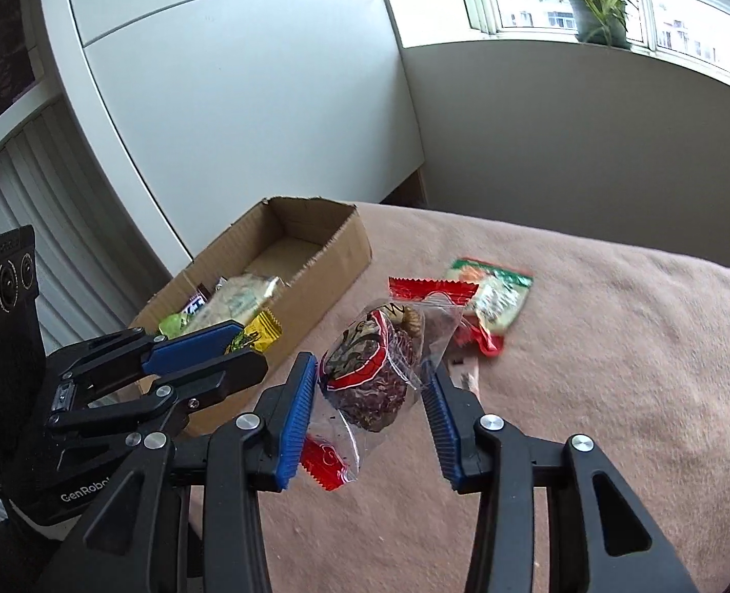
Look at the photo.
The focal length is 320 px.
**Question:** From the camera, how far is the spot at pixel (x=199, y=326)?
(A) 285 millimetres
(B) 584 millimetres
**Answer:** (A) 285 millimetres

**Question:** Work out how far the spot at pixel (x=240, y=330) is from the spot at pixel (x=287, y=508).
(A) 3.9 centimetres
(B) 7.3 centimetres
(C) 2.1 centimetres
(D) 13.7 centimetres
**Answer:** (D) 13.7 centimetres

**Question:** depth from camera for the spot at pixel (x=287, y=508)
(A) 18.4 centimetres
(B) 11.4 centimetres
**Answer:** (A) 18.4 centimetres

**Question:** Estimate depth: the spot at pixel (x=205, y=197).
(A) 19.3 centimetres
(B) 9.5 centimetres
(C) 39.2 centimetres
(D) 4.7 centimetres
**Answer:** (C) 39.2 centimetres

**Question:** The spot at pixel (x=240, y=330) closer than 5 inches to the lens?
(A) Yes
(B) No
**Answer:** (B) No

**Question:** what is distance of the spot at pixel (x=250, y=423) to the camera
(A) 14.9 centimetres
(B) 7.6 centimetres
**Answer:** (B) 7.6 centimetres

